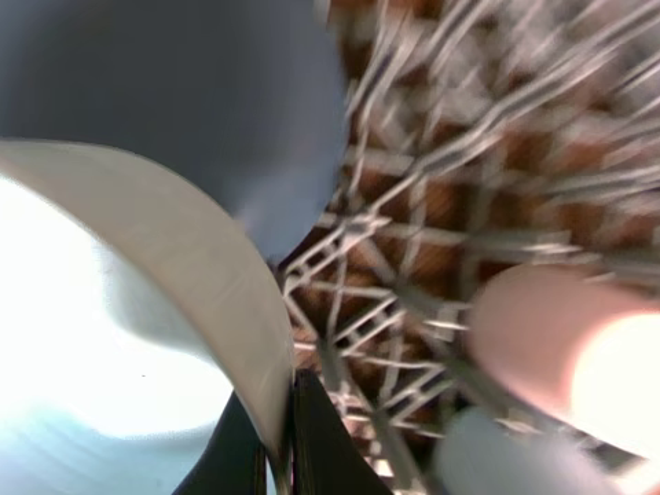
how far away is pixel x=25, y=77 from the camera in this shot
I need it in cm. Relative to the camera, pixel x=25, y=77 sits at a depth of 16.1 centimetres.
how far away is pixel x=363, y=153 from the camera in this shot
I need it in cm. Relative to the camera, pixel x=363, y=153 sits at a depth of 25.5 centimetres.
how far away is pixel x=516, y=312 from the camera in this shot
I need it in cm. Relative to the camera, pixel x=516, y=312 sits at a depth of 22.4 centimetres.
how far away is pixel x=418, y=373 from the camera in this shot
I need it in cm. Relative to the camera, pixel x=418, y=373 sits at a depth of 26.7 centimetres.
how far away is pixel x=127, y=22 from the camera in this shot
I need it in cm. Relative to the camera, pixel x=127, y=22 sits at a depth of 16.3 centimetres.
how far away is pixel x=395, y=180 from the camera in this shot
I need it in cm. Relative to the camera, pixel x=395, y=180 sits at a depth of 26.1 centimetres.
